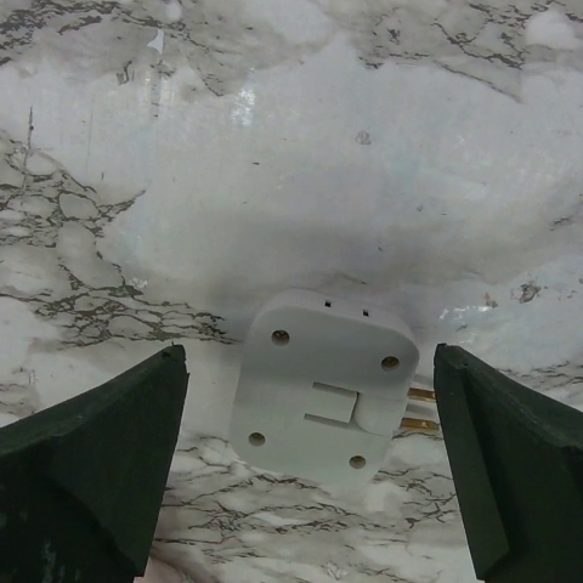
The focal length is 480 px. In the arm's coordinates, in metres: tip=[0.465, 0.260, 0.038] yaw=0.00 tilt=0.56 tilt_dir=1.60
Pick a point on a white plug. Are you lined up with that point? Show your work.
White plug: at (329, 364)
Going straight down, the gripper lands at: (313, 352)
Error right in the image: about 0.005 m
Error up in the image: about -0.004 m
Image right, in the arm's axes = (cos(yaw), sin(yaw)) = (cos(0.00), sin(0.00)) = (1.000, 0.000)
Image up, in the arm's axes = (-sin(yaw), cos(yaw)) = (0.000, 1.000)
Move = error right * image right + error up * image up = 0.005 * (1.000, 0.000) + (-0.004) * (0.000, 1.000) = (0.005, -0.004) m
New position = tip + move = (0.465, 0.260) + (0.005, -0.004) = (0.470, 0.256) m
Distance to move = sqrt(0.005^2 + (-0.004)^2) = 0.006 m
Lined up (within 0.02 m)? 0.006 < 0.02, so yes
